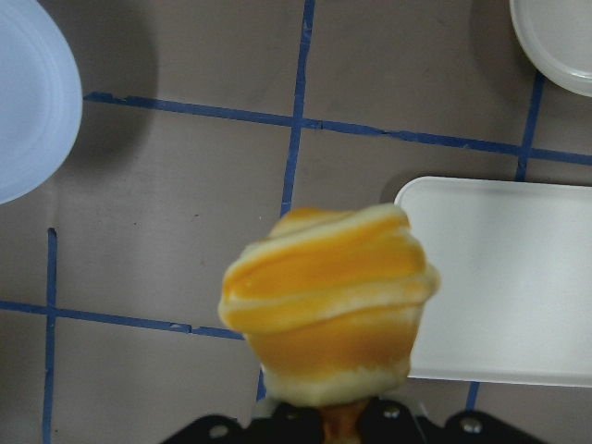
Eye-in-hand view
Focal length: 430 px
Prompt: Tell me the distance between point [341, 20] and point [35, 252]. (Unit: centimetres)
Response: about 40.0 centimetres

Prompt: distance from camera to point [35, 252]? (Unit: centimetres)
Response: about 46.2 centimetres

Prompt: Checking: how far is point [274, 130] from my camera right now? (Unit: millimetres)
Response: about 438 millimetres

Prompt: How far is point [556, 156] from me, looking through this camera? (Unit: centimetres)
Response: about 44.0 centimetres

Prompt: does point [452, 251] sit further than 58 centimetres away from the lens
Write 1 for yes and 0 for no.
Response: 0

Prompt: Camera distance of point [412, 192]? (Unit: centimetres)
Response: about 44.5 centimetres

